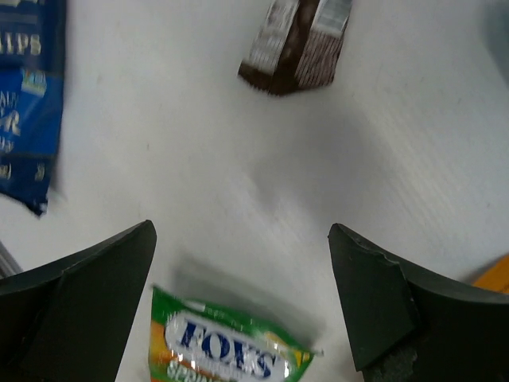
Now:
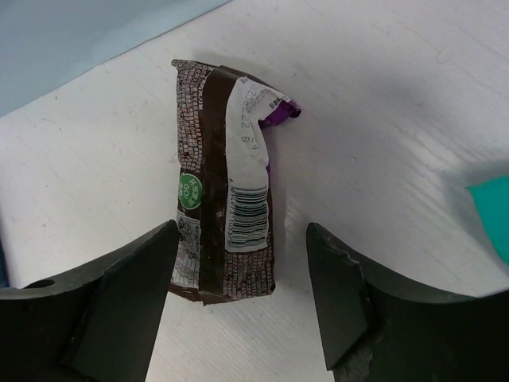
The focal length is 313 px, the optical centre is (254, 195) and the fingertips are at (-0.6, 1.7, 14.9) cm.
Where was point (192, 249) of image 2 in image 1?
[280, 29]
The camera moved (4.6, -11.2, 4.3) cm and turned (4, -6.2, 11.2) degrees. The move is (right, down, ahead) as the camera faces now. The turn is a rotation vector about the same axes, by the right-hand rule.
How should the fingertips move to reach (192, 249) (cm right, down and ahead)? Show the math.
Match in image 1: (280, 29)
Lens distortion: small
Without the rotation = (280, 29) rotated by (-4, 6.2, -11.2) degrees = (283, 50)
Shift in y = 50 − 249 = -199 px
Pixels from centre = 50 − 195 = -145 px
Depth = (focal length × move down − pixels from centre × move ahead) / shift = (313 × (-11.2) − (-145) × 4.3) / (-199) = (-3505.6 − (-623.5)) / (-199) = -2882.1 / (-199) = 14.5 cm
Right of the camera = (x − centre x) × depth / focal length = (192 − 254) × 14.5 / 313 = -2.9 cm
Down from the camera = (y − centre y) × depth / focal length = (249 − 195) × 14.5 / 313 = 2.5 cm
From the fingertips = (right, down, depth) − fingertips = (-2.9, 2.5, 14.5) − (-0.6, 1.7, 14.9) = (-2.3, 0.8, -0.4) cm
Between the fingers? maybe
